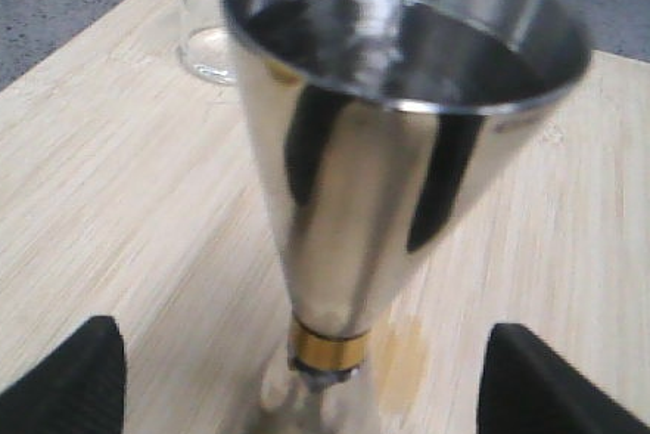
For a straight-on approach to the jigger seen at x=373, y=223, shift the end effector 0.9cm to the right and 3.2cm up.
